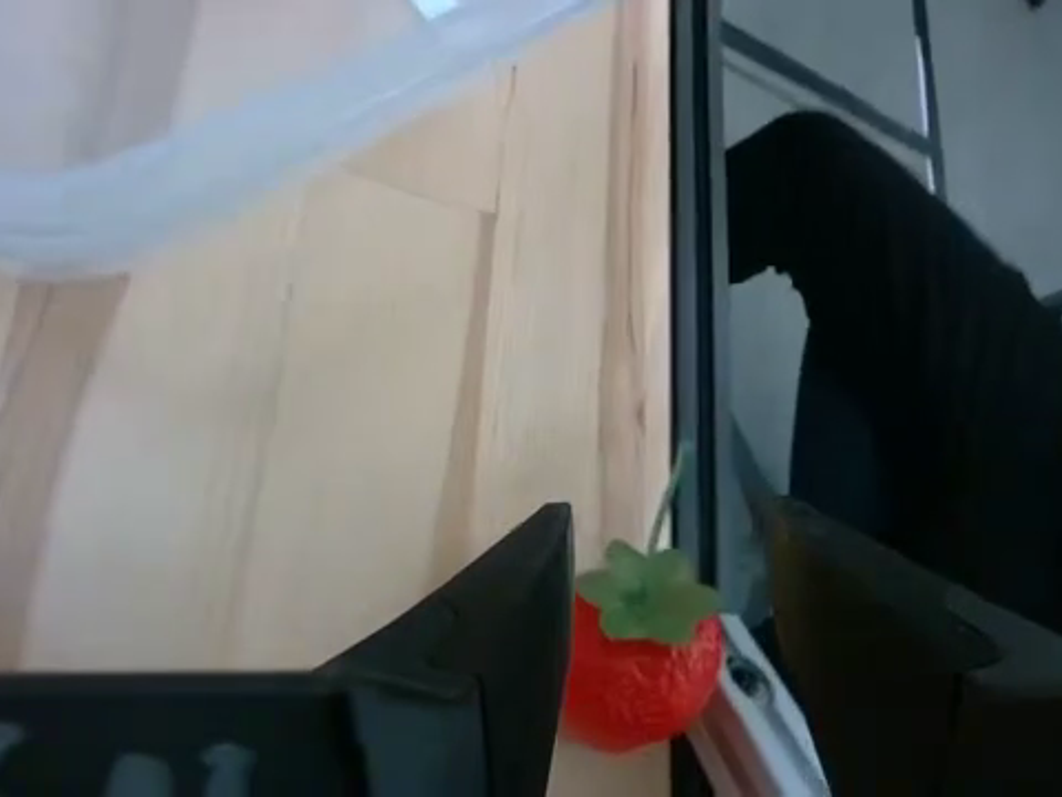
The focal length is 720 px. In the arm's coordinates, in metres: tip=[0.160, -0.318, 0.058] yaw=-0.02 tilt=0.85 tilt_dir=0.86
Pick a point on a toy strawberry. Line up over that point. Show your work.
Toy strawberry: pixel (636, 656)
Spot straight below the gripper: (479, 554)
Error right in the image ≈ 0.016 m
Error up in the image ≈ -0.021 m
Image right, in the arm's axes = (cos(yaw), sin(yaw)) = (cos(-0.02), sin(-0.02)) = (1.000, -0.020)
Image up, in the arm's axes = (-sin(yaw), cos(yaw)) = (0.020, 1.000)
Move = error right × image right + error up × image up = 0.016 × (1.000, -0.020) + (-0.021) × (0.020, 1.000) = (0.016, -0.021) m
New position = tip + move = (0.160, -0.318) + (0.016, -0.021) = (0.176, -0.339) m
Length of the move = √(0.016² + (-0.021)²) = 0.026 m
Lined up to begin with (within 0.02 m)? 0.026 ≥ 0.02, so no
